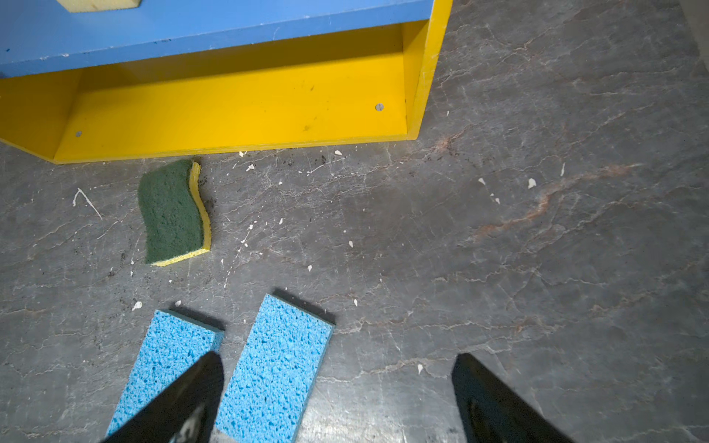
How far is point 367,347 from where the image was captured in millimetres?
241

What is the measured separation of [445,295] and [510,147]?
167 millimetres

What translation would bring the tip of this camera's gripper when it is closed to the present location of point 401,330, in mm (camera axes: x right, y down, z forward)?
(58, 47, 145)

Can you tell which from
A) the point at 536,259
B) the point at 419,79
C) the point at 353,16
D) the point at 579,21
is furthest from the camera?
the point at 579,21

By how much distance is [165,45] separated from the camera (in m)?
0.180

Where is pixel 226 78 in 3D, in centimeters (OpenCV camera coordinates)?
(-15.7, -18.2, 33.7)

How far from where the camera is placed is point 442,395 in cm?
22.2

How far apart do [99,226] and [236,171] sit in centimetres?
19.4

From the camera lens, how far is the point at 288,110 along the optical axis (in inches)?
12.20

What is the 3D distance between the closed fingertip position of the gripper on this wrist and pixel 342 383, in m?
0.170

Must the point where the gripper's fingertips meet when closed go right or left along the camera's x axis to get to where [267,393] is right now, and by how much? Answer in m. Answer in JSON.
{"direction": "left", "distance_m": 0.070}

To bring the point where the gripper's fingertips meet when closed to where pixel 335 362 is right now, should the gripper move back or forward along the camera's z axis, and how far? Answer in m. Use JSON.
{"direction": "forward", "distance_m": 0.147}

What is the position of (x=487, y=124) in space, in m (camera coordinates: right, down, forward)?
(0.165, -0.103, 0.280)

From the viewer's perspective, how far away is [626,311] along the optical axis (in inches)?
8.57

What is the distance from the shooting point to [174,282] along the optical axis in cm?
28.9

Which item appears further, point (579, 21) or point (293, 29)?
point (579, 21)

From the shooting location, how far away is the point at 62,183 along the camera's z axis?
0.352 meters

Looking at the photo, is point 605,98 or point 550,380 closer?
point 550,380

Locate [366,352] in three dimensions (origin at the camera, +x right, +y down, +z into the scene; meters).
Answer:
(0.024, 0.118, 0.240)

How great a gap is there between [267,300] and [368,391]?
12.6 centimetres

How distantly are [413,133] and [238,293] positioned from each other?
255mm

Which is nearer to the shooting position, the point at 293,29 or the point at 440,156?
the point at 293,29

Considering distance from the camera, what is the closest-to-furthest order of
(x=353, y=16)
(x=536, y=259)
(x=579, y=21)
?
1. (x=353, y=16)
2. (x=536, y=259)
3. (x=579, y=21)

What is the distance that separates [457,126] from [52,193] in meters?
0.550

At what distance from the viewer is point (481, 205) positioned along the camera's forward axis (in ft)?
0.848

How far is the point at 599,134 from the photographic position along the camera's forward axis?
0.258m

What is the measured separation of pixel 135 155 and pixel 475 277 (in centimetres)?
43.8
